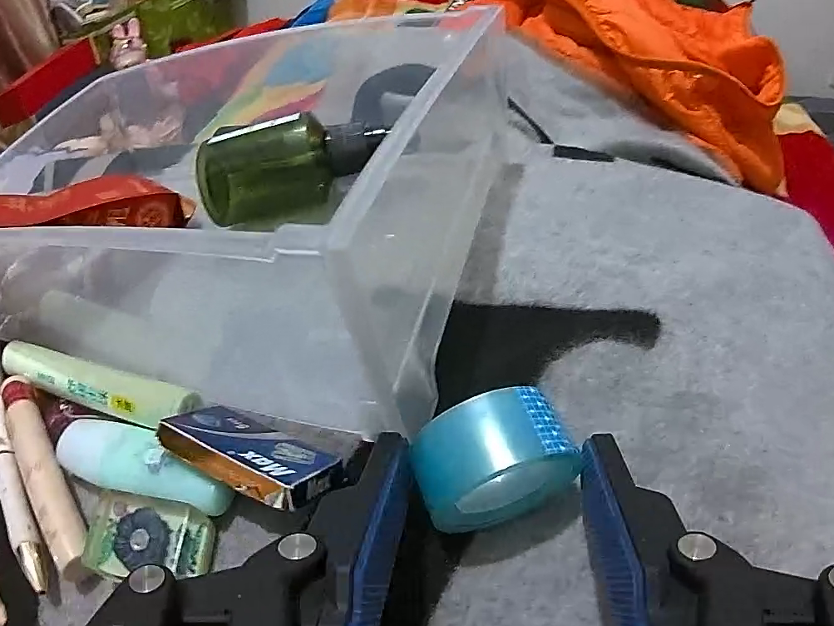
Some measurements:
What's the z-distance of the green bottle from the camera?
[a] 13 cm
[b] 19 cm
Answer: [b] 19 cm
Measure the width of the blue tape roll from the image. (in centimeters) A rough figure will do.
Answer: 3 cm
Need the closer of the orange duvet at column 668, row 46 and the small blue box to the camera.
[a] the small blue box
[b] the orange duvet
Answer: [a] the small blue box
Any idea how far the orange duvet is from the small blue box at column 252, row 454?
[a] 30 cm
[b] 44 cm
Answer: [b] 44 cm
